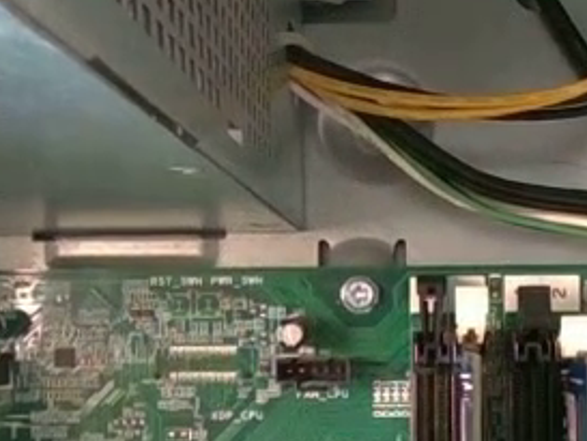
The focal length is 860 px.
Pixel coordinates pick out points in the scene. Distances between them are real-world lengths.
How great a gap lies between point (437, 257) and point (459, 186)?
20mm

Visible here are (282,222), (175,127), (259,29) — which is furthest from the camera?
(282,222)

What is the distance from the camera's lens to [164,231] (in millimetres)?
198

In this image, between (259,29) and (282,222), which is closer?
(259,29)

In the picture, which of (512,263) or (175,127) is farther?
(512,263)

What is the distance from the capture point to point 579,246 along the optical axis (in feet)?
0.60

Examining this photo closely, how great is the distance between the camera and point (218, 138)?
0.396 ft

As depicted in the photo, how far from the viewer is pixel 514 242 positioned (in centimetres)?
18.9

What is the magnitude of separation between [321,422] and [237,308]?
3.1cm

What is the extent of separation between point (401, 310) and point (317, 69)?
0.174ft

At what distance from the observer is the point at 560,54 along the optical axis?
0.20m

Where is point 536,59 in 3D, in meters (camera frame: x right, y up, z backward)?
(0.056, 0.037, -0.197)

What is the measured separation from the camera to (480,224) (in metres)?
0.19

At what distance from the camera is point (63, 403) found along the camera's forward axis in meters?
0.19

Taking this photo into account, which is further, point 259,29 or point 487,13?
point 487,13

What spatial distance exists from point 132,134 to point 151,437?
0.338 ft

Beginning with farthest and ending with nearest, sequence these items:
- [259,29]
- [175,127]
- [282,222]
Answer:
[282,222], [259,29], [175,127]

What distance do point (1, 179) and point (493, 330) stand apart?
0.306 feet

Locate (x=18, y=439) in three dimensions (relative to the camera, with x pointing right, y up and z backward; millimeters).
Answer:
(-60, -48, -193)

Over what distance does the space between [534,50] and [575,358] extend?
0.250 feet

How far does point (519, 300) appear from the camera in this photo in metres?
0.17

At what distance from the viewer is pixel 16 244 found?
20.5 cm

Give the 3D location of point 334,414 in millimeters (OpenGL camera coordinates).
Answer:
(9, -42, -183)
